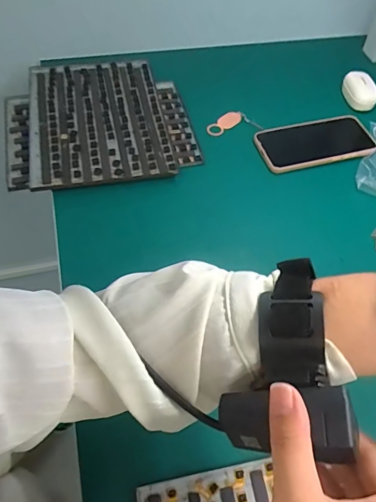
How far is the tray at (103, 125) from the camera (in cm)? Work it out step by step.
Endpoints: (30, 162), (177, 163)
True span: about 20.2 cm
Apparent span = sqrt((177 - 30)^2 + (163 - 162)^2) = 147 px
Focal length: about 410 px
Depth = focal length * true span / apparent span = 410 * 20.2 / 147 = 56.3 cm
